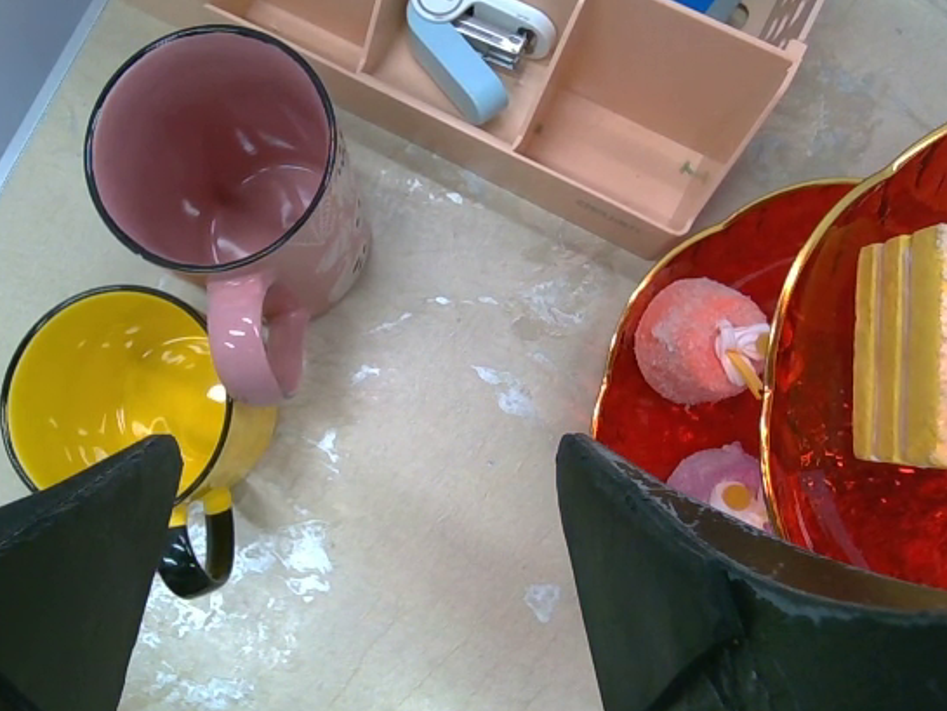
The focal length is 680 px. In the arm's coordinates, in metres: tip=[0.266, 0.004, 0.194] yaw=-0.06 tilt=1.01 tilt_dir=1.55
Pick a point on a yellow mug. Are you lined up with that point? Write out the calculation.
Yellow mug: pixel (113, 369)
Going straight down, the gripper lands at: (405, 456)
Gap right in the picture ~ -0.132 m
Gap up in the picture ~ 0.038 m
Picture right, in the arm's axes = (cos(yaw), sin(yaw)) = (cos(-0.06), sin(-0.06)) = (0.998, -0.060)
Picture up, in the arm's axes = (-sin(yaw), cos(yaw)) = (0.060, 0.998)
Move = gap right * picture right + gap up * picture up = -0.132 * (0.998, -0.060) + 0.038 * (0.060, 0.998) = (-0.129, 0.046) m
Goal = tip + move = (0.266, 0.004) + (-0.129, 0.046) = (0.137, 0.050) m
Length of the move = sqrt((-0.129)**2 + 0.046**2) = 0.137 m
Lined up (within 0.02 m)? 0.137 >= 0.02, so no
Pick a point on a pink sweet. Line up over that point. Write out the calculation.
Pink sweet: pixel (678, 329)
Going straight down, the gripper lands at: (405, 456)
Gap right in the picture ~ 0.117 m
Gap up in the picture ~ 0.052 m
Picture right, in the arm's axes = (cos(yaw), sin(yaw)) = (cos(-0.06), sin(-0.06)) = (0.998, -0.060)
Picture up, in the arm's axes = (-sin(yaw), cos(yaw)) = (0.060, 0.998)
Move = gap right * picture right + gap up * picture up = 0.117 * (0.998, -0.060) + 0.052 * (0.060, 0.998) = (0.120, 0.045) m
Goal = tip + move = (0.266, 0.004) + (0.120, 0.045) = (0.386, 0.049) m
Length of the move = sqrt(0.120**2 + 0.045**2) = 0.128 m
Lined up already (within 0.02 m)? 0.128 >= 0.02, so no
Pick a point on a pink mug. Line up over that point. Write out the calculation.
Pink mug: pixel (218, 174)
Going straight down, the gripper lands at: (405, 456)
Gap right in the picture ~ -0.084 m
Gap up in the picture ~ 0.126 m
Picture right, in the arm's axes = (cos(yaw), sin(yaw)) = (cos(-0.06), sin(-0.06)) = (0.998, -0.060)
Picture up, in the arm's axes = (-sin(yaw), cos(yaw)) = (0.060, 0.998)
Move = gap right * picture right + gap up * picture up = -0.084 * (0.998, -0.060) + 0.126 * (0.060, 0.998) = (-0.076, 0.131) m
Goal = tip + move = (0.266, 0.004) + (-0.076, 0.131) = (0.190, 0.135) m
Length of the move = sqrt((-0.076)**2 + 0.131**2) = 0.151 m
Lined up already (within 0.02 m)? 0.151 >= 0.02, so no
